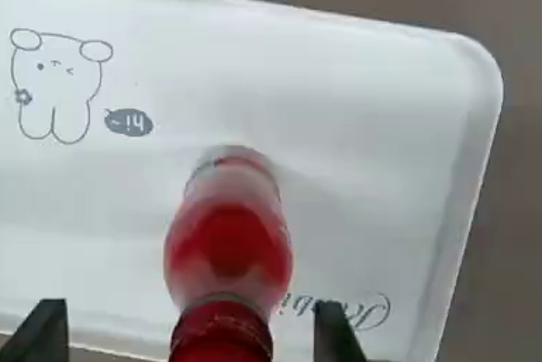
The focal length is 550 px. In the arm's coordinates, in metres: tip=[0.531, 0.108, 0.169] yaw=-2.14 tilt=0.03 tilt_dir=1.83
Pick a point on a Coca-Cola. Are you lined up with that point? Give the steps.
Coca-Cola: pixel (227, 247)
Going straight down, the gripper lands at: (193, 318)
Gap right in the picture ≈ 0.009 m
Gap up in the picture ≈ 0.008 m
Picture right, in the arm's axes = (cos(yaw), sin(yaw)) = (cos(-2.14), sin(-2.14)) = (-0.539, -0.842)
Picture up, in the arm's axes = (-sin(yaw), cos(yaw)) = (0.842, -0.539)
Move = gap right × picture right + gap up × picture up = 0.009 × (-0.539, -0.842) + 0.008 × (0.842, -0.539) = (0.002, -0.012) m
New position = tip + move = (0.531, 0.108) + (0.002, -0.012) = (0.533, 0.096) m
Length of the move = √(0.002² + (-0.012)²) = 0.012 m
Lined up (within 0.02 m)? 0.012 < 0.02, so yes
